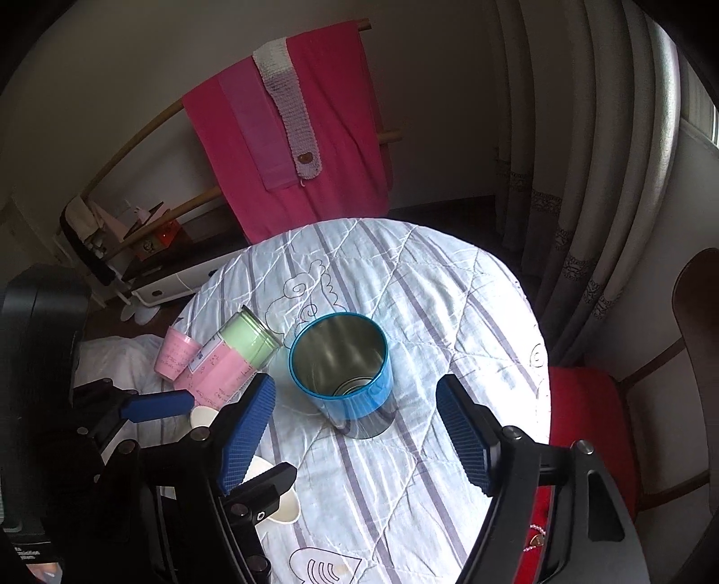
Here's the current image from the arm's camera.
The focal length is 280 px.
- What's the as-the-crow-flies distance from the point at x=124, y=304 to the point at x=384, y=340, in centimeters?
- The distance is about 297.1 cm.
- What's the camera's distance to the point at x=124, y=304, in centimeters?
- Maybe 204.9 cm.
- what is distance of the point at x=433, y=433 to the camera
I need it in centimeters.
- Roughly 22.1 cm from the viewpoint.
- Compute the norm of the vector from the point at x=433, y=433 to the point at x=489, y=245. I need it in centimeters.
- Approximately 119.6 cm.
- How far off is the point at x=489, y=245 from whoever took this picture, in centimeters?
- About 118.6 cm.
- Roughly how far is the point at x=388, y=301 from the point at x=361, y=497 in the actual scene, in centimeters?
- Approximately 21.3 cm.
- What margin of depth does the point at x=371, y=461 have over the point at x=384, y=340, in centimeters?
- Around 4.2 cm deeper.
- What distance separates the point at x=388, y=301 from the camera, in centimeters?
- It's 32.2 cm away.
